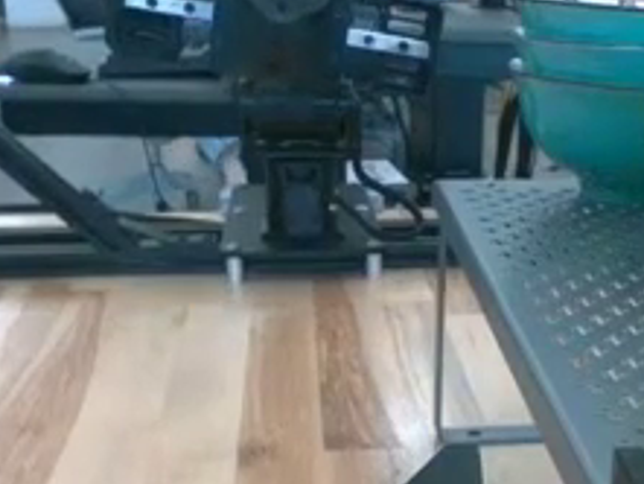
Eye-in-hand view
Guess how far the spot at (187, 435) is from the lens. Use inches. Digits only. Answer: 19.7
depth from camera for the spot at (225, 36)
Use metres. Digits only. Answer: 0.534
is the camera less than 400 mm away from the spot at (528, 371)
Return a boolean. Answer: true
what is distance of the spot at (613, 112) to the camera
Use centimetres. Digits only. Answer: 37.5
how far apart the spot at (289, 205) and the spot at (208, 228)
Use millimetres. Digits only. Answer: 94
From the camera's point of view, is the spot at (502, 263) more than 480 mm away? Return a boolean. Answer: false
